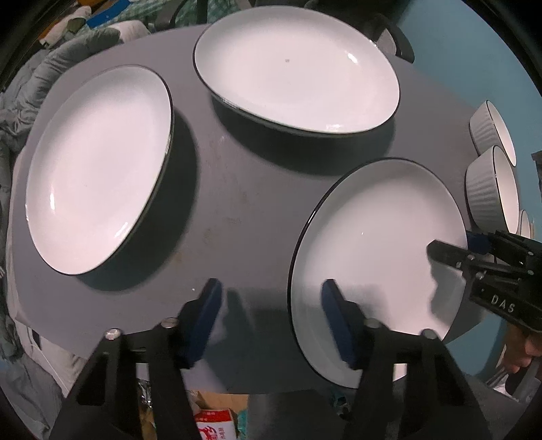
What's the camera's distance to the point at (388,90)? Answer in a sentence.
I'd estimate 15.5 centimetres.
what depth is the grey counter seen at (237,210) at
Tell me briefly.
About 17.1 centimetres.
